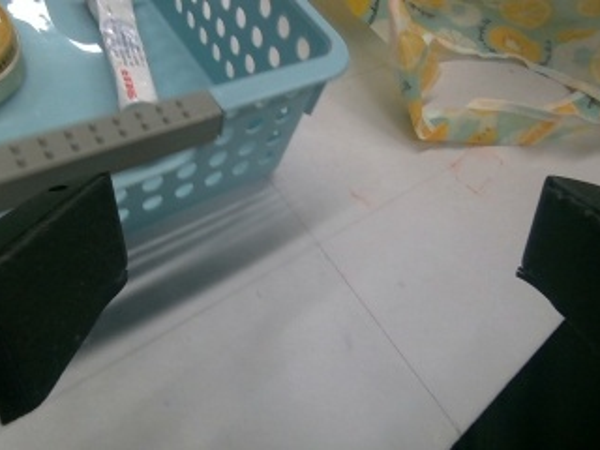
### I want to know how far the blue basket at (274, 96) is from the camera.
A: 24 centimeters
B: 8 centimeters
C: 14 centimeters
C: 14 centimeters

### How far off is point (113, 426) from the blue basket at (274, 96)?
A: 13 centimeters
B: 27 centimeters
A: 13 centimeters

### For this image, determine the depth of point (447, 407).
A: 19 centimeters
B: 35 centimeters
A: 19 centimeters

